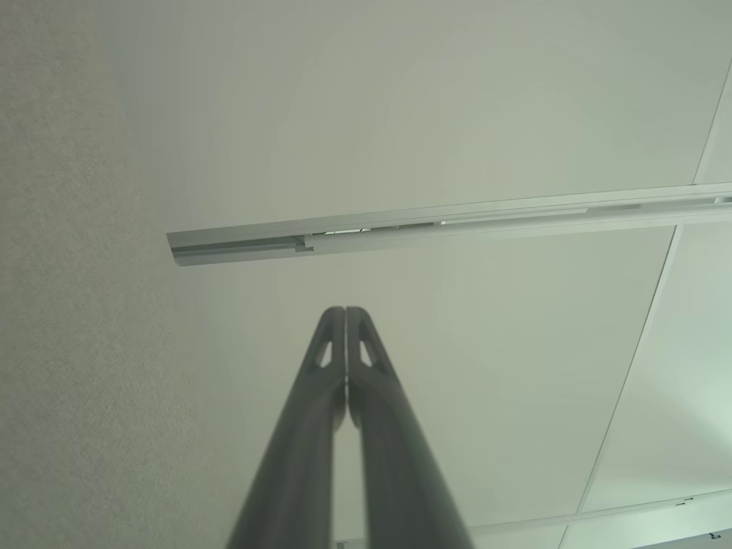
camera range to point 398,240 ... 73.6 centimeters
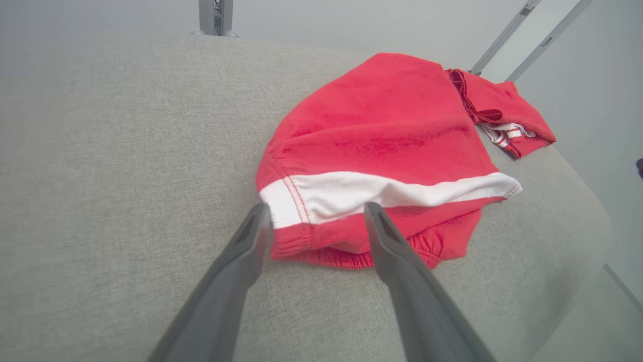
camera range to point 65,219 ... 14.2 centimeters
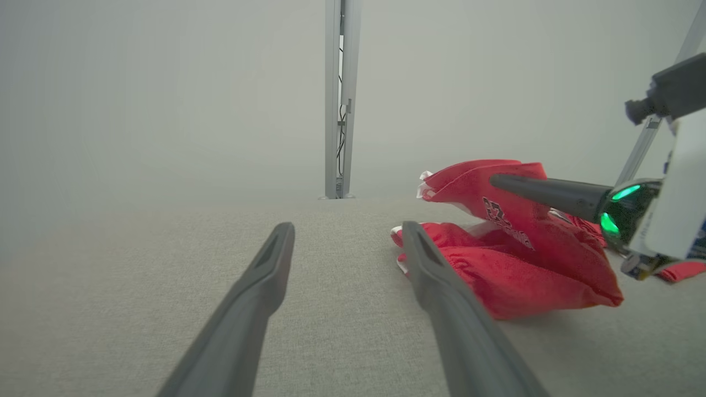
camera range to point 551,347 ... 22.6 centimeters
